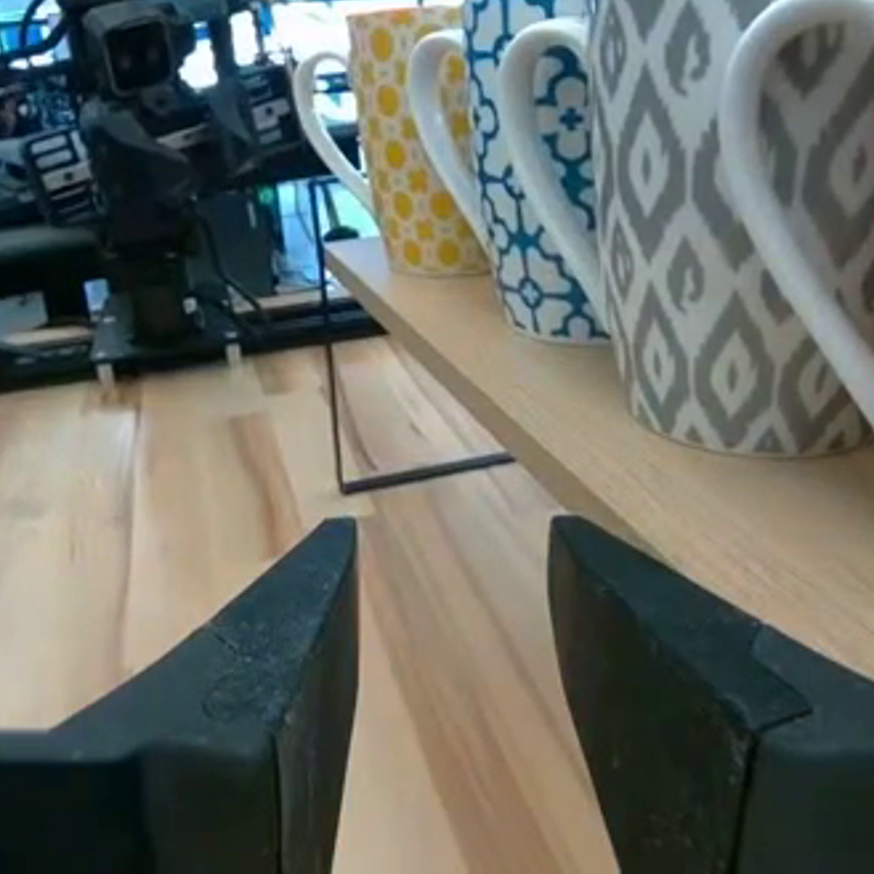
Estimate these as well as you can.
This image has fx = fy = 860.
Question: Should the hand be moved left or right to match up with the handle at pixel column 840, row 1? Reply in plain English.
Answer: Relative to the end effector, the handle at pixel column 840, row 1 falls on the right.

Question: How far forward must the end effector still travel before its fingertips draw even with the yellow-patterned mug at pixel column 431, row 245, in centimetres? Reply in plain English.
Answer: For the fingertips to be even with the yellow-patterned mug at pixel column 431, row 245, the arm must advance 27.2 cm.

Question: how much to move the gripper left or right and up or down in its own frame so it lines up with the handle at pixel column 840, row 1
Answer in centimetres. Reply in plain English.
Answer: Aligning the claw with the handle at pixel column 840, row 1 in gripper coordinates takes 6.3 cm to the right and 6.8 cm up.

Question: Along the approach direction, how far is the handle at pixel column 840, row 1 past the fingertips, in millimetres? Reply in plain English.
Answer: The handle at pixel column 840, row 1 lies ahead of the gripper tips, along the gripper axis, by 53 mm.

